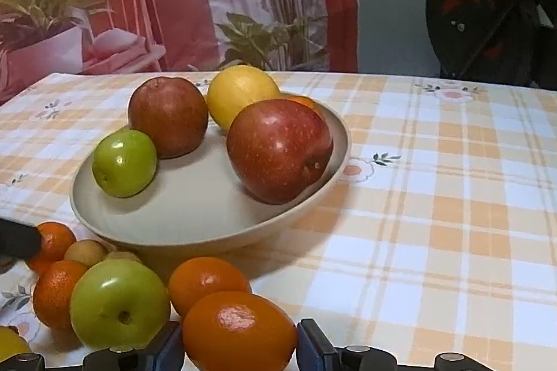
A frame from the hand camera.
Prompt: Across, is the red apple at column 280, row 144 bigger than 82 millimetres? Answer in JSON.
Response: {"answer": false}

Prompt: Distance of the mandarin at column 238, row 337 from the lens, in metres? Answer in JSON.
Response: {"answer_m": 0.129}

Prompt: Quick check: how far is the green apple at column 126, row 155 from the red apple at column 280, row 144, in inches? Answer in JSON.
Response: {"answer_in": 4.3}

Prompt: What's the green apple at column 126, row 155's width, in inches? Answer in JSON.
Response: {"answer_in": 1.9}

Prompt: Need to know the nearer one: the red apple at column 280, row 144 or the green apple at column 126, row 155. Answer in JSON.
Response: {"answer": "red apple"}

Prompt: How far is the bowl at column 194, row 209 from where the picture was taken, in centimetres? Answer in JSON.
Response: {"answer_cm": 27.9}

